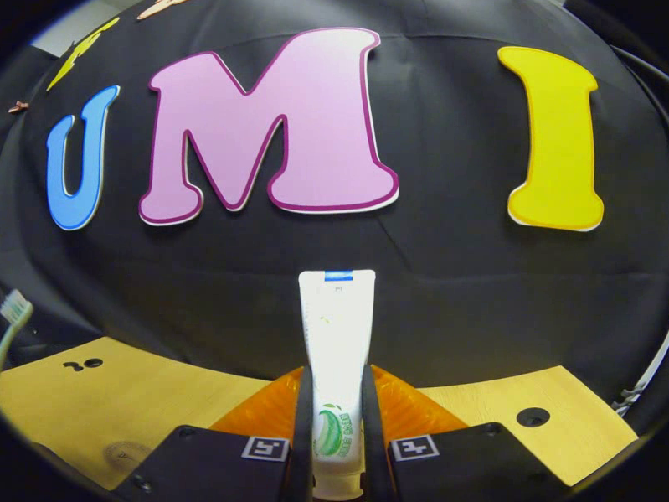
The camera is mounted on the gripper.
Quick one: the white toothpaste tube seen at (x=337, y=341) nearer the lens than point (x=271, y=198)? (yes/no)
yes
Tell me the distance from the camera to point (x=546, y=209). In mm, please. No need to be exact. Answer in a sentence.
It's 277 millimetres away.
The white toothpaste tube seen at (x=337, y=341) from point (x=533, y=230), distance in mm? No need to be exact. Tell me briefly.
Best guess: 330 millimetres.
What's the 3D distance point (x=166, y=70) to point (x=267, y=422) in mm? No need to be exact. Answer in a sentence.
My estimate is 510 millimetres.
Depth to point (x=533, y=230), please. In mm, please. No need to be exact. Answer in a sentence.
That's 292 millimetres.
